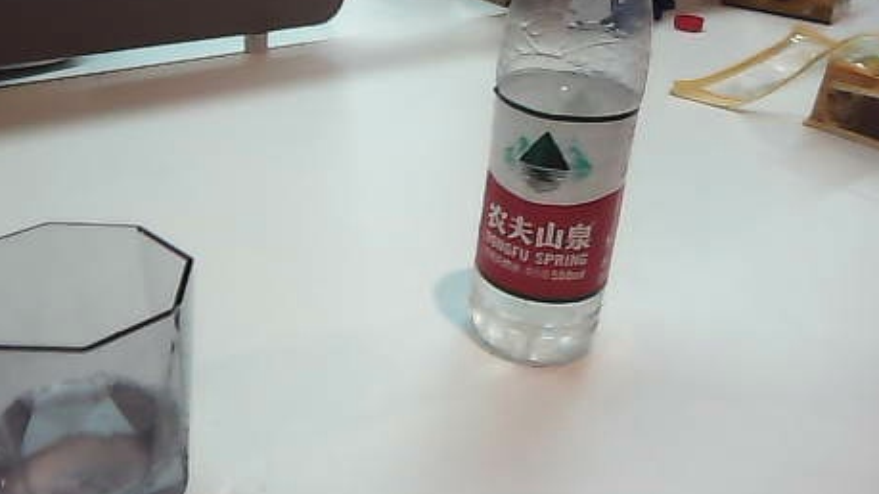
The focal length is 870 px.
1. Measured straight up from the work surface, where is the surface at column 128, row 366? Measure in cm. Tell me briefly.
It's 9.1 cm up.
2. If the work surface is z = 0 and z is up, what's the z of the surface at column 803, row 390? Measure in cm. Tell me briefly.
Its height is 0.0 cm.
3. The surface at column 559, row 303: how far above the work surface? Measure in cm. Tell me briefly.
It's 3.5 cm up.
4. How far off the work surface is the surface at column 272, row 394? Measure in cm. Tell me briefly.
Its height is 0.0 cm.
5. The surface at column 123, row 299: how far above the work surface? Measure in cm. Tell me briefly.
It's 7.7 cm up.
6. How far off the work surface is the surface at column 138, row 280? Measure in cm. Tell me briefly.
It's 8.6 cm up.
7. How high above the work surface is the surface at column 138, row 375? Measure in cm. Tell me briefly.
It's 8.6 cm up.
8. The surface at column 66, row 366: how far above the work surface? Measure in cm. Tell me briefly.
Its height is 9.7 cm.
